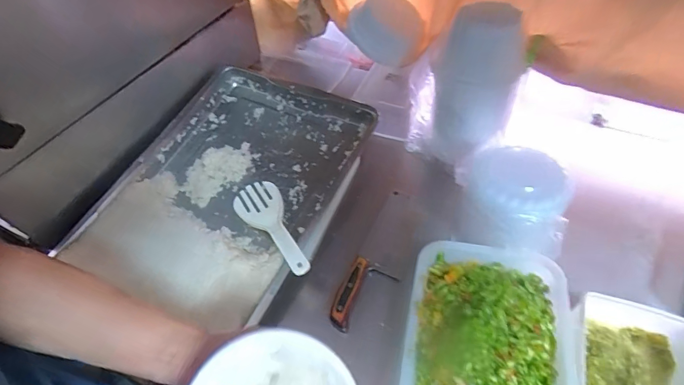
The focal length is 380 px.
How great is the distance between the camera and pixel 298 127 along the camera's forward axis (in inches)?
33.37

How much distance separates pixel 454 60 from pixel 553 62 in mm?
201

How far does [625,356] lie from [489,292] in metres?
0.212

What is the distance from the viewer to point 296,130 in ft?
2.761

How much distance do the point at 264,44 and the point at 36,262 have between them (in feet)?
2.900

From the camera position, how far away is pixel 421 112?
82.3cm

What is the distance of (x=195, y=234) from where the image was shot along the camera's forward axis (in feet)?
2.170

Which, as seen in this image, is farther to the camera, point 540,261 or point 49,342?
point 540,261

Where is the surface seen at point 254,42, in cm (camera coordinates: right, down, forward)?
(-23.9, -40.6, 104.3)

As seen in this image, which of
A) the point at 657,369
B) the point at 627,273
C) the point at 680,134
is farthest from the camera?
the point at 680,134

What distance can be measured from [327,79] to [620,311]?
790 mm

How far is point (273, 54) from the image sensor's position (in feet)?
3.600

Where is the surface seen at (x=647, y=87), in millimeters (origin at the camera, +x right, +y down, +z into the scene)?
(526, -180, 663)

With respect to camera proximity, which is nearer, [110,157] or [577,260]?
[577,260]

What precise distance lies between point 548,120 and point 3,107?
0.982m

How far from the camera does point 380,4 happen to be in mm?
801

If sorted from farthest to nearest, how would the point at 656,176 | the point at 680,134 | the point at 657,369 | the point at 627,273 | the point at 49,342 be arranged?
the point at 656,176, the point at 680,134, the point at 627,273, the point at 657,369, the point at 49,342

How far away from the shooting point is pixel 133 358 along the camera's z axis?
1.224ft

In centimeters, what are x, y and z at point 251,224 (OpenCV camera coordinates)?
(-16.5, 5.9, 70.2)

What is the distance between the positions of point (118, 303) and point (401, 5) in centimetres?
75.1

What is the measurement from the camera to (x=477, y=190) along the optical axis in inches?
24.61

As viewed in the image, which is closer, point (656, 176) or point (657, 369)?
point (657, 369)

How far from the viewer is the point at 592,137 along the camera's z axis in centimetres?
86.1
